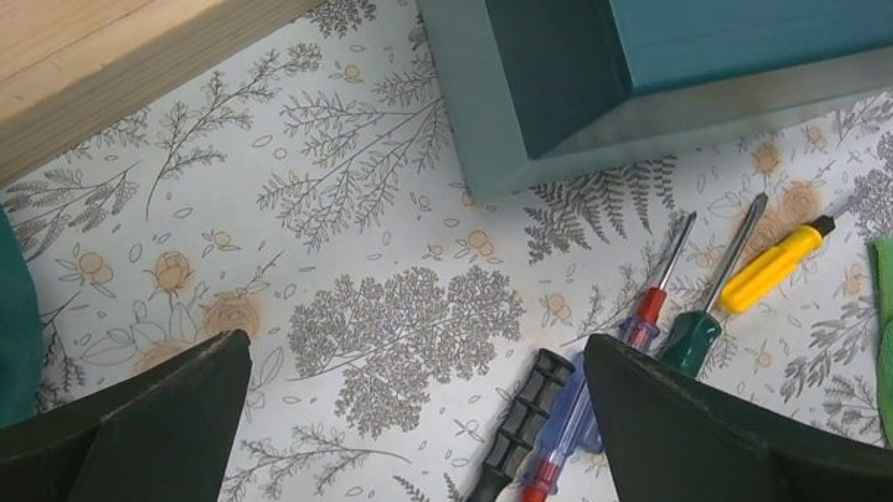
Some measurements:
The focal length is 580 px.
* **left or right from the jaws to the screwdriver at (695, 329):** right
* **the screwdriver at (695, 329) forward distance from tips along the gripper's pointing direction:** 4.3 in
